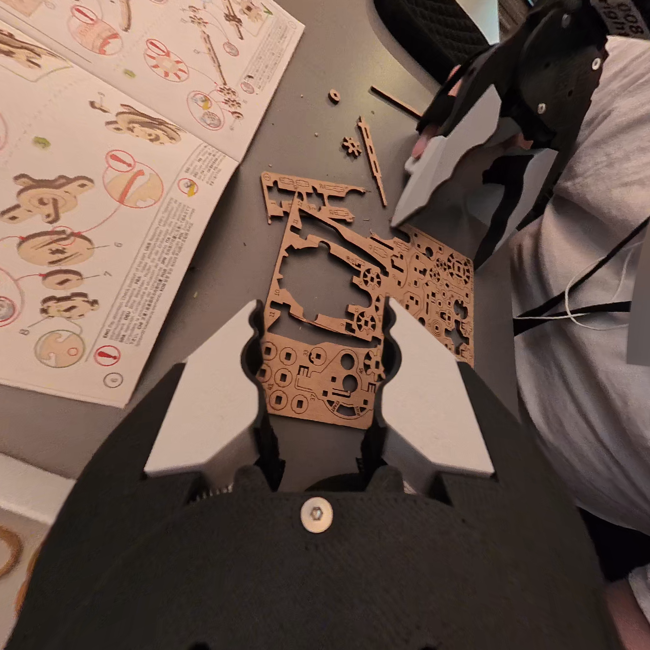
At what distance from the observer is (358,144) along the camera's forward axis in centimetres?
21.8

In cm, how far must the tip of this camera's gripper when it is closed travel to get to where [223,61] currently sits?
17.1

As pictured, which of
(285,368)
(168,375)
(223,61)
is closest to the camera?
(168,375)

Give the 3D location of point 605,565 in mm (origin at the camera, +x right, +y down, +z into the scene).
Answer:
(367, 315, 357)

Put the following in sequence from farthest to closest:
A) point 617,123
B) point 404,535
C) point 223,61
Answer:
point 617,123, point 223,61, point 404,535

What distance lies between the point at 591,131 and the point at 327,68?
0.846 feet

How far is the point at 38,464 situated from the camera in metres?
0.102

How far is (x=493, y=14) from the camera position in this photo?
16.81 inches

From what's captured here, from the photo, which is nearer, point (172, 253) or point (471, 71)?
point (172, 253)

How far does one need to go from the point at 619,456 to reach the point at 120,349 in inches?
13.17

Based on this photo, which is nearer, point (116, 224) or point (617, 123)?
point (116, 224)

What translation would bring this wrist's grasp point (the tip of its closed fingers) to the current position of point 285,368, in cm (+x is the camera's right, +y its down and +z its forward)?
(-2.2, 3.9, 0.1)

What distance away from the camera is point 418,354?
0.309ft

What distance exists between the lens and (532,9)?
17.2 cm

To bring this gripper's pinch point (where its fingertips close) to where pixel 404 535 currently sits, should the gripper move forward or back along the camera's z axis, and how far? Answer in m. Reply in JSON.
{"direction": "back", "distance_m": 0.105}

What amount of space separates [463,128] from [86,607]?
10.24 inches

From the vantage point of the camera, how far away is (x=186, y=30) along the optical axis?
0.168 m

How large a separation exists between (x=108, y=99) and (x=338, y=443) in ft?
0.684

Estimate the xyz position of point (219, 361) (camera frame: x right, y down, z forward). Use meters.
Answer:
(-0.035, 0.012, 0.092)

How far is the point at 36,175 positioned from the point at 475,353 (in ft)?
0.953

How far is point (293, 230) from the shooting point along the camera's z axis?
17.7 cm

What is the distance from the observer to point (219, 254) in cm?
15.1

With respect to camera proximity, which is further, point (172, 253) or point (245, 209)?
point (245, 209)

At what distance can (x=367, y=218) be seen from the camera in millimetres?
210

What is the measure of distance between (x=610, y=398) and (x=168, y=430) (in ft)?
0.931

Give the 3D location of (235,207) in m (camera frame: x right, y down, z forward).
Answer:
(-0.053, -0.069, 0.161)

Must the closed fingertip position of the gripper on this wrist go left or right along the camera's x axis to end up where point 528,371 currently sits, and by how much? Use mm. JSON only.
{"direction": "right", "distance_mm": 204}
